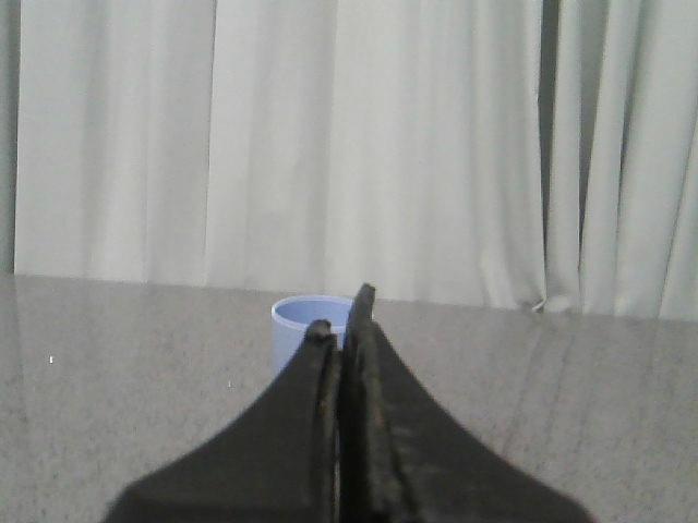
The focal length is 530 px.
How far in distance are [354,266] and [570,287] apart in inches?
13.00

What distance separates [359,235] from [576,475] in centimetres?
47.3

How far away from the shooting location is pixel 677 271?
0.81 m

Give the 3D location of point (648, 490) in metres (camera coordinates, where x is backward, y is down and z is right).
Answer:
(-0.388, 0.183, 0.215)

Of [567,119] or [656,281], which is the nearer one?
[567,119]

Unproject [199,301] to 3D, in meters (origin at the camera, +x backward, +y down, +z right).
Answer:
(-0.763, 0.091, -0.215)

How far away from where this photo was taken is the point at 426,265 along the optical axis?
0.82m

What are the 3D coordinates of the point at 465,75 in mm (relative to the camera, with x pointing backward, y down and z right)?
(-759, -228, 163)

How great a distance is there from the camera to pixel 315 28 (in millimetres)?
758

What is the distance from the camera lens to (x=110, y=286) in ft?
2.64

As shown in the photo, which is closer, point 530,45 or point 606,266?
point 530,45

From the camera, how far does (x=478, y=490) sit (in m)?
0.06

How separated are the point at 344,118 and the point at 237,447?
73.3 cm

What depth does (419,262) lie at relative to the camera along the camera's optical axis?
0.82 meters

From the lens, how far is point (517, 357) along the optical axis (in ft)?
2.06

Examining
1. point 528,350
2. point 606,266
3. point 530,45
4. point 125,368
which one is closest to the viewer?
point 125,368

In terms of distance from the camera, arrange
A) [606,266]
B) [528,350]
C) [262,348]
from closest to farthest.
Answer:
[262,348] → [528,350] → [606,266]

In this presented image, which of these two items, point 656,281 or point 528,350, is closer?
point 528,350

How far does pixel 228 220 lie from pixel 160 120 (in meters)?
0.17

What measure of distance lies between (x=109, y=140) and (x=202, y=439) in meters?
0.53

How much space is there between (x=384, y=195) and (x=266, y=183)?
0.18 m

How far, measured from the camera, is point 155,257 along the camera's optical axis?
2.682 ft

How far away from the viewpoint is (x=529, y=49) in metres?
0.75
